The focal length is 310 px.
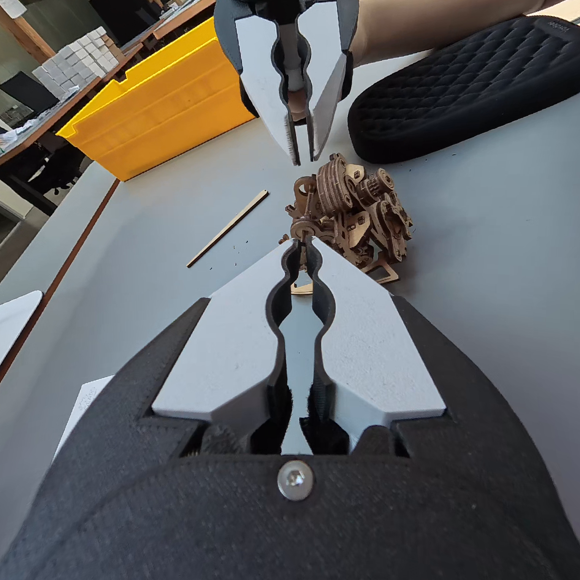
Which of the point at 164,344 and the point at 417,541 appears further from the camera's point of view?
the point at 164,344

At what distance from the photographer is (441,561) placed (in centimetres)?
4.4

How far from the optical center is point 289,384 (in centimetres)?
17.6

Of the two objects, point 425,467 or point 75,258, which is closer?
point 425,467

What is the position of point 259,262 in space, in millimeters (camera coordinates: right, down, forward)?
(-11, -11, 113)

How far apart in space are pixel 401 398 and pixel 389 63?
0.40 meters

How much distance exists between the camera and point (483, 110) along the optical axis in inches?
7.98

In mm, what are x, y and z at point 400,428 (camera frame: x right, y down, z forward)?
(22, 27, 62)

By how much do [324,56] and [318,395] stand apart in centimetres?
18.6

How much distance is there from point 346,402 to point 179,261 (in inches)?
10.41

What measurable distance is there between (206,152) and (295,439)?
40.4 centimetres

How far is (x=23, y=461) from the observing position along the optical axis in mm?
241

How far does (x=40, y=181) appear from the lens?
242.1 cm

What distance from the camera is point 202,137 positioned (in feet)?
1.47

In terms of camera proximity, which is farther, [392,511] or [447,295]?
[447,295]

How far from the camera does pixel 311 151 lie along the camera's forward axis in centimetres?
17.1

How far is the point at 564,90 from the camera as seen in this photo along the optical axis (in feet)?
0.62

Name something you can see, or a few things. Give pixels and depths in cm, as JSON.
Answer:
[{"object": "yellow bin", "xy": [162, 107], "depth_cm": 40.6}, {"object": "thin wooden stick", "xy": [228, 228], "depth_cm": 29.0}, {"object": "grey table", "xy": [533, 257], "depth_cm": 15.0}, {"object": "brown wooden gear model", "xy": [351, 214], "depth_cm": 15.3}]
